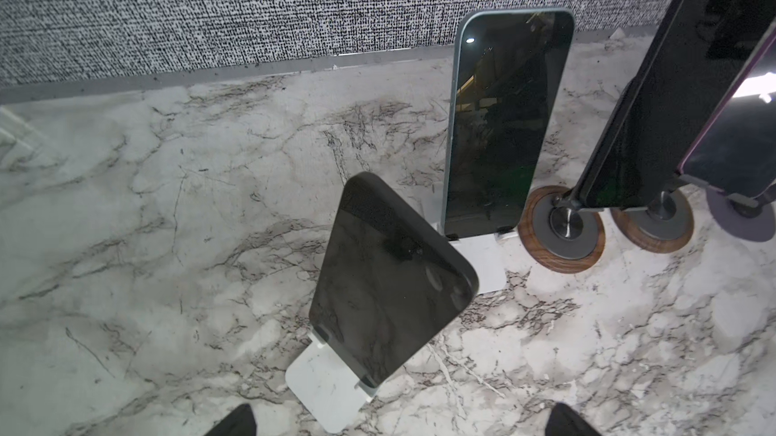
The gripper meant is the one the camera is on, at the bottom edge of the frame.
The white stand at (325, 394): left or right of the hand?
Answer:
Looks like left.
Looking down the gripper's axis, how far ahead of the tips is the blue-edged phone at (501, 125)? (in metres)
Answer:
0.153 m ahead.
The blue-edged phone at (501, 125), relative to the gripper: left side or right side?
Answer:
Hmm, right.
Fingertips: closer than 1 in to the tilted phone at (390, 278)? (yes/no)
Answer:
No
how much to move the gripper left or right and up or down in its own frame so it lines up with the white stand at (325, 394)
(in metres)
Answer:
It's 0.060 m left and 0.125 m down in the gripper's frame.
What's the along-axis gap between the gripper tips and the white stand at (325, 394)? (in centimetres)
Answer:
Around 11.3 cm forward.
